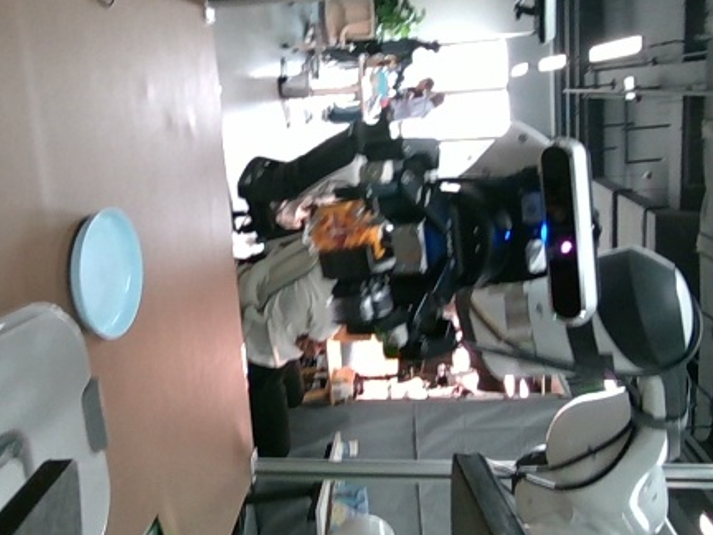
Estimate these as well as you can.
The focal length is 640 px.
Next: the surface at (187,301) or the surface at (30,164), which is closer to the camera?
the surface at (30,164)
Compare the surface at (533,240) with the surface at (129,494): which one is closer to the camera?
the surface at (533,240)
How far off is the surface at (533,240) from the surface at (129,494)?
33.2 in
The surface at (512,349) and the surface at (195,469): which one is nearer to the camera?
the surface at (512,349)
How far from the surface at (195,469) is the surface at (30,164)?
29.3 in
How far away does the surface at (73,484) sit from the point where this was shot?
5.8 in
